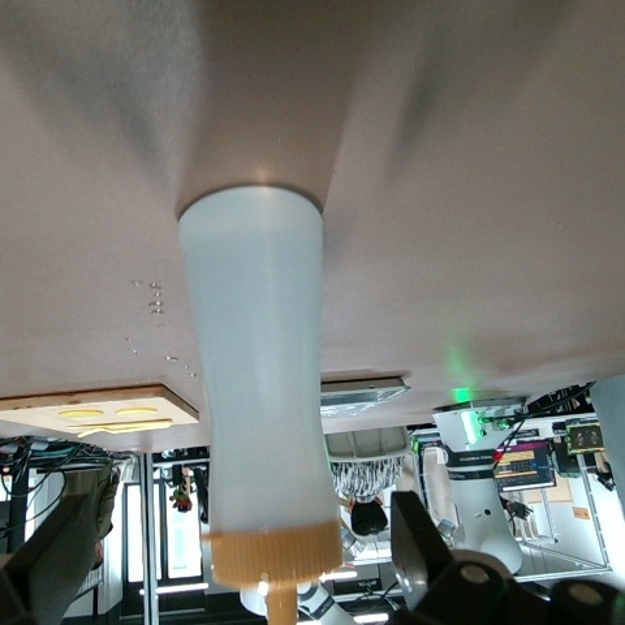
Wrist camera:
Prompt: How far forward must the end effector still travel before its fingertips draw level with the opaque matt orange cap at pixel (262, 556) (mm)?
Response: 14

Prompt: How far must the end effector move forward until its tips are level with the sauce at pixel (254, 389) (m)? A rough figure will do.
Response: 0.04

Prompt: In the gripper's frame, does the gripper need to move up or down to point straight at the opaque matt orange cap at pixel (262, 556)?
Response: down

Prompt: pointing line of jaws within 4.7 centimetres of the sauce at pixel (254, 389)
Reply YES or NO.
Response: YES

